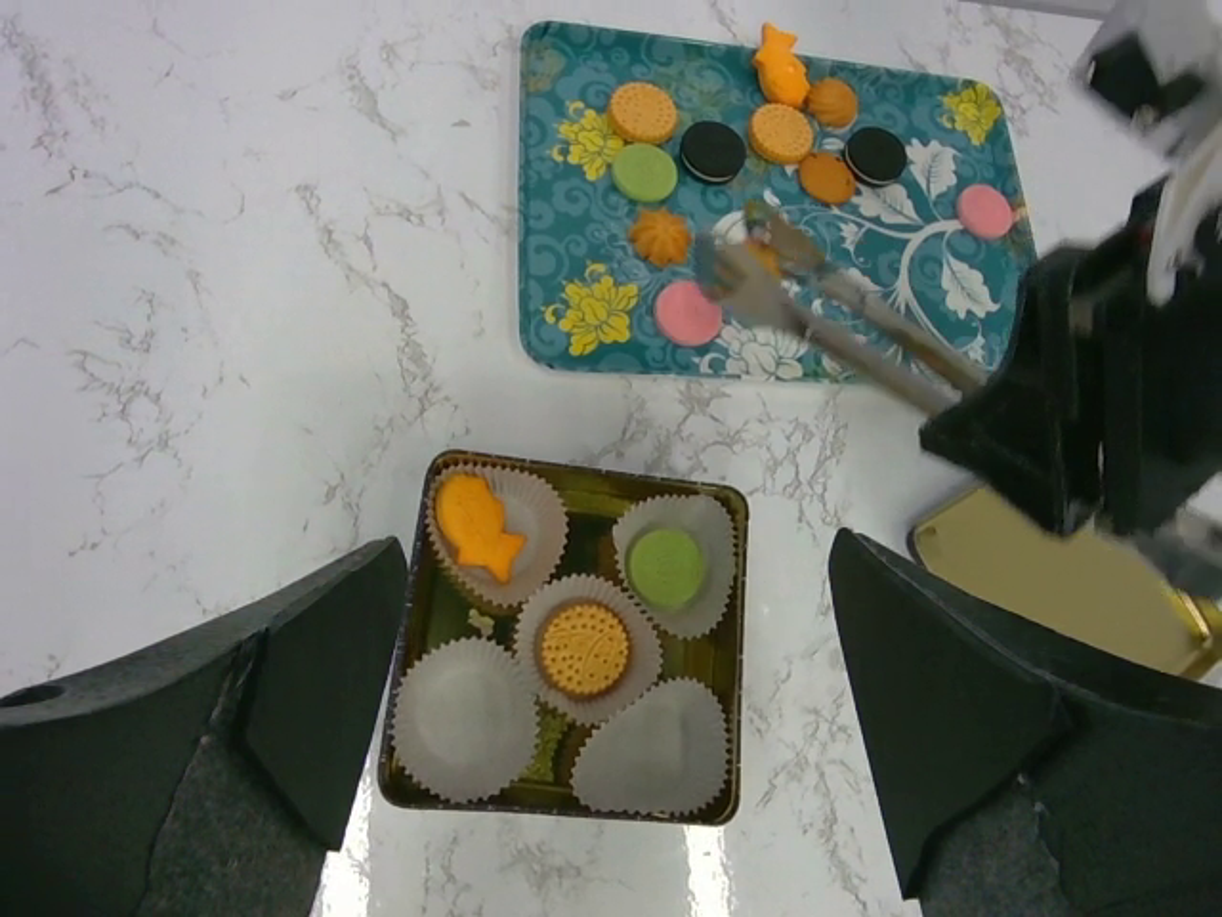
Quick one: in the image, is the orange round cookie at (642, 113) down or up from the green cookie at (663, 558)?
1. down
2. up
2.

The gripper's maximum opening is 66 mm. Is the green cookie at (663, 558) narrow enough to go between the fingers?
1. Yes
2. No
1.

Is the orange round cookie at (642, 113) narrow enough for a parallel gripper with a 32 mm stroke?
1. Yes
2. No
2.

